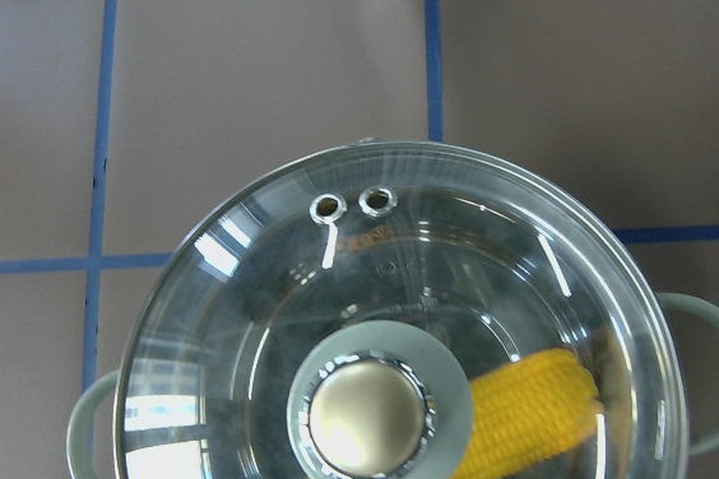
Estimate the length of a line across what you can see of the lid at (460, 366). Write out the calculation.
Real span ≈ 24.1 cm
Opposite edges: (123, 364), (677, 368)
Span in pixels = √((677 − 123)² + (368 − 364)²) = 554 px
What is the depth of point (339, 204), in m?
0.282
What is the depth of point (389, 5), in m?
0.422
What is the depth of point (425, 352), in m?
0.213
